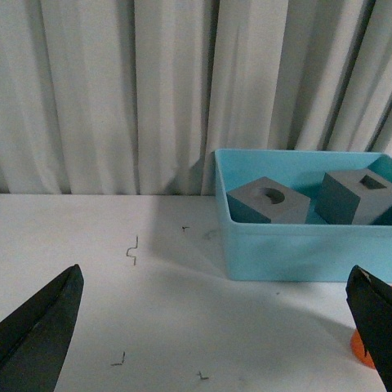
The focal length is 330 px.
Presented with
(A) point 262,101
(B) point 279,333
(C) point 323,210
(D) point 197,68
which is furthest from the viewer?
(C) point 323,210

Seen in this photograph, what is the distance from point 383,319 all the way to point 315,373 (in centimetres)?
31.7

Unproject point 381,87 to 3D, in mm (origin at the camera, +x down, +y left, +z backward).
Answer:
(-176, -301, -546)

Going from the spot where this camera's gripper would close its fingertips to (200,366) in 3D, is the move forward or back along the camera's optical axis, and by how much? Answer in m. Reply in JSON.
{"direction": "forward", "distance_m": 0.247}

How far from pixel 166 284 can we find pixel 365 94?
0.446m

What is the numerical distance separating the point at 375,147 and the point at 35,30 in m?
0.614

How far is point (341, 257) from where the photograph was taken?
435mm

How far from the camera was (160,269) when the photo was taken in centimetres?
47.0

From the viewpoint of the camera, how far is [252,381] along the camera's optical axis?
0.338 metres

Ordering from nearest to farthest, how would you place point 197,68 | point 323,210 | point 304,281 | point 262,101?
1. point 304,281
2. point 197,68
3. point 262,101
4. point 323,210

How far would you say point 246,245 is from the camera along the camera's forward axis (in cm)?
41.8

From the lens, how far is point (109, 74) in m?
0.506

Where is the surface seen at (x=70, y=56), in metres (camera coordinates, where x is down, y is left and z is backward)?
(-0.210, 0.188, -0.478)

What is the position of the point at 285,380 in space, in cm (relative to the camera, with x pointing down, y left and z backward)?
(19.3, -9.3, -34.1)

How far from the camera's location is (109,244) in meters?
0.512

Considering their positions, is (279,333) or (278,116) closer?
(279,333)

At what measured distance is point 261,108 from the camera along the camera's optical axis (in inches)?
21.80

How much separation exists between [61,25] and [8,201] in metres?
0.337

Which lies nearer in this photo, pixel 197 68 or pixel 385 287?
pixel 385 287

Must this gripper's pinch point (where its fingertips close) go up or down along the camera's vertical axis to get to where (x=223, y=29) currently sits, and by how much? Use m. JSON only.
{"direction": "up", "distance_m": 0.263}

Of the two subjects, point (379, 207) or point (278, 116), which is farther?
point (278, 116)

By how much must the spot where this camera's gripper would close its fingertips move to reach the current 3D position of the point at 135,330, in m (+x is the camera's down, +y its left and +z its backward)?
(0.137, 0.076, -0.280)

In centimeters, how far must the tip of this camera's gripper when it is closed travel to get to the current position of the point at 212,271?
38.3

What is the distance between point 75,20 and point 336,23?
380 mm

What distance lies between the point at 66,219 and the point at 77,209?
0.032 metres

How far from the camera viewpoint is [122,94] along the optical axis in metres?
0.527

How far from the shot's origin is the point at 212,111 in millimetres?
546
